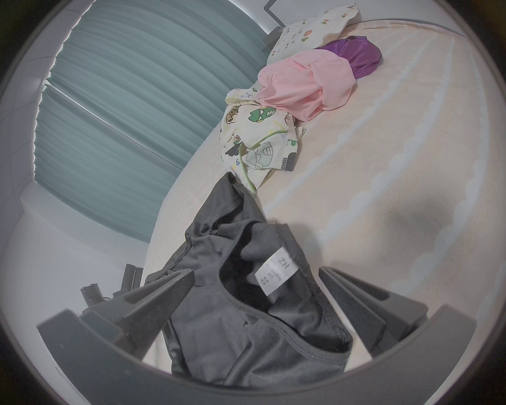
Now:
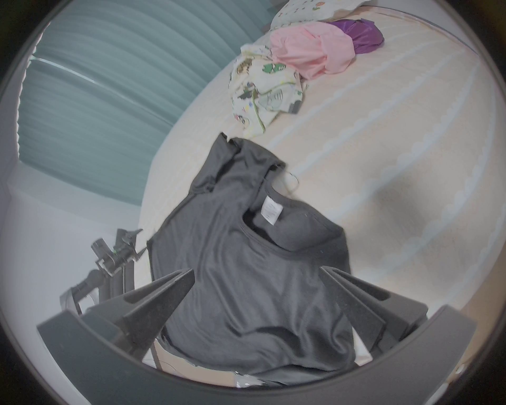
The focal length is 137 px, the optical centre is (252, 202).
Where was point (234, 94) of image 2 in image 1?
[223, 149]
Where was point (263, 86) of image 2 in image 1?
[250, 139]
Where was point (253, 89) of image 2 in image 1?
[241, 143]
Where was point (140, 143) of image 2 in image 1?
[151, 184]
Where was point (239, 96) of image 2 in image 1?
[227, 152]
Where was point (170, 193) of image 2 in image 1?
[169, 247]
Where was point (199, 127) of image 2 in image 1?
[199, 177]
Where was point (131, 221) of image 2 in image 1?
[140, 259]
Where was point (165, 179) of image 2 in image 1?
[168, 228]
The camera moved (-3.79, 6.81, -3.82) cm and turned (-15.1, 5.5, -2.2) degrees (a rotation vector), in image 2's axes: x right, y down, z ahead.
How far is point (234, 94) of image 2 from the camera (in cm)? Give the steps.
Same point in image 1: (223, 149)
Lens distortion: too large to triangulate
Estimated depth ≈ 27.2 cm
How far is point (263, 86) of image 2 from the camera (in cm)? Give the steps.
Same point in image 1: (250, 139)
Lens distortion: too large to triangulate
Estimated depth ≈ 21.2 cm
